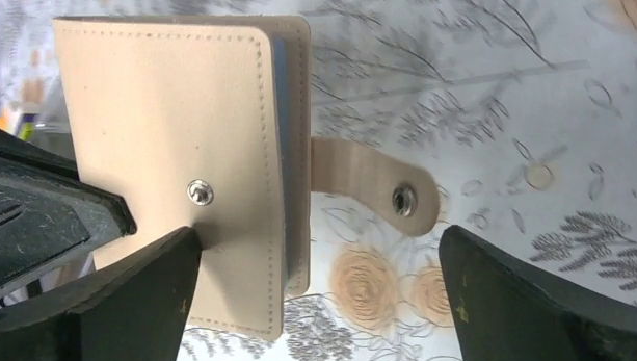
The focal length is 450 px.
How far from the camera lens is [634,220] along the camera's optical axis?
144 millimetres

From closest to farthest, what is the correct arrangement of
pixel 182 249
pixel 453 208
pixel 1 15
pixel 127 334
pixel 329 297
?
pixel 127 334, pixel 182 249, pixel 453 208, pixel 329 297, pixel 1 15

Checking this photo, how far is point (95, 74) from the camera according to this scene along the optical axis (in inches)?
5.35

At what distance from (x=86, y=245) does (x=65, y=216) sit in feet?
0.04

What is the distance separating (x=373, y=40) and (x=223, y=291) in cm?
12.9

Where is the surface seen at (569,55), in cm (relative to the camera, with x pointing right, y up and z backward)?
(8.7, 4.3, -15.4)

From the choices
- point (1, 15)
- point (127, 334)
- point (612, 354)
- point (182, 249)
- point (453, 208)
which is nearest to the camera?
point (612, 354)

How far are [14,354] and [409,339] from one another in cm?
17.2

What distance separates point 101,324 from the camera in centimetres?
8.4

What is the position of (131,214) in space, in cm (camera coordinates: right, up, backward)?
(-6.4, -1.2, -15.5)

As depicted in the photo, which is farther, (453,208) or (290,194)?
(453,208)

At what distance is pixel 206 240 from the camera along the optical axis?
5.86 inches

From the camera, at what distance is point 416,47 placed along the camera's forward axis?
19.2 cm

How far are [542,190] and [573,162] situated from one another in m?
0.01

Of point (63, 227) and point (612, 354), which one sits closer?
point (612, 354)

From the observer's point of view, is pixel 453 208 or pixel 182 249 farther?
pixel 453 208

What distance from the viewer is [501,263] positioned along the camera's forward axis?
0.10 m

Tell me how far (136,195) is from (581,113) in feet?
0.50

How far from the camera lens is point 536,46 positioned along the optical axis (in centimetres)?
16.0

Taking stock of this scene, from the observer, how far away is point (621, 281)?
0.484ft

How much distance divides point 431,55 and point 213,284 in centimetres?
12.6

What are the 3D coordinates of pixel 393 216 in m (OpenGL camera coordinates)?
(0.025, -0.012, -0.152)

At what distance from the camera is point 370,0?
0.677 feet
